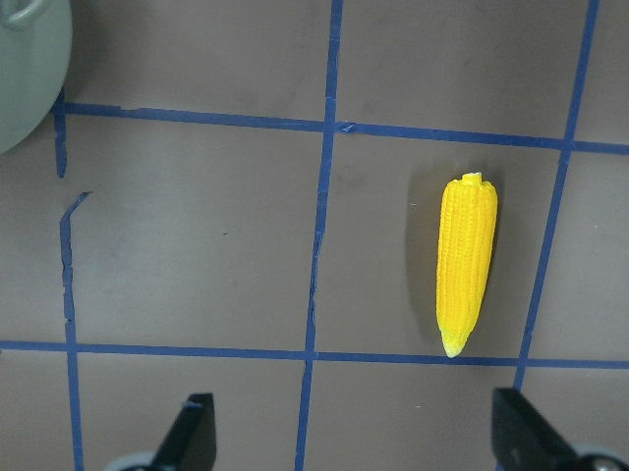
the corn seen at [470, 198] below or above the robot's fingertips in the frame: above
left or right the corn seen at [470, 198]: right
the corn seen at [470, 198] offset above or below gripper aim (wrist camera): up by 2.6 in
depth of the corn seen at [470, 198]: 16.3 in
